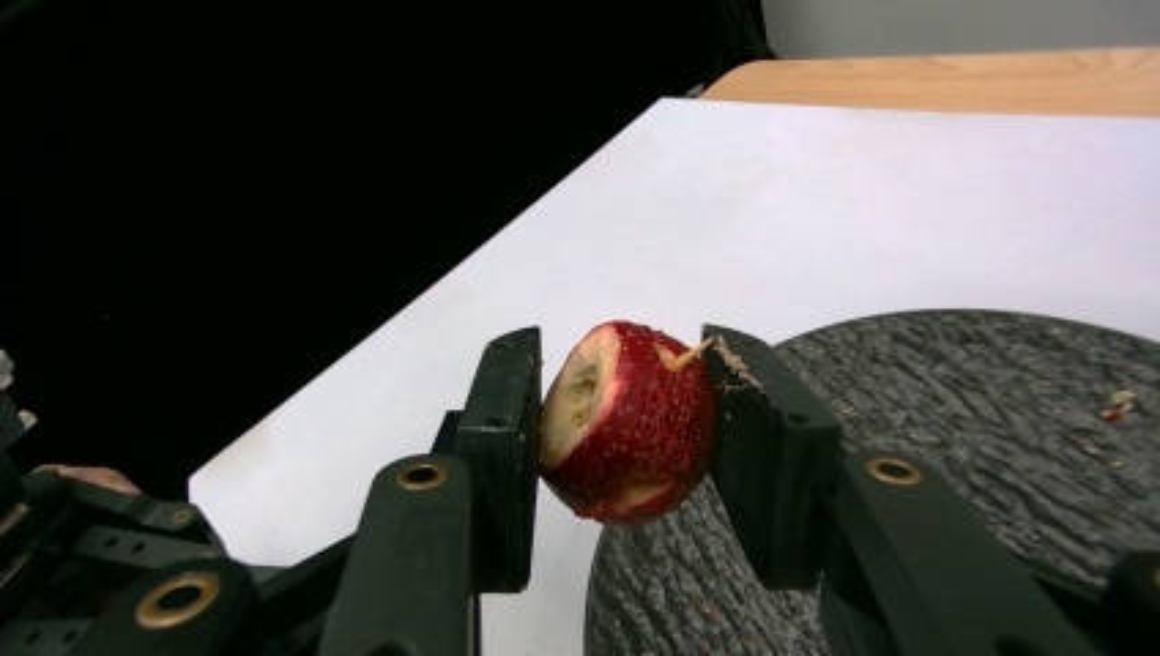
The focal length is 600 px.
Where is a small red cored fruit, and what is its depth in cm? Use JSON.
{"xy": [630, 403], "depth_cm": 8.0}
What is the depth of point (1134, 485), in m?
0.165
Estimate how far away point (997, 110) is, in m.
0.350
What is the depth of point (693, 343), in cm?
30.6
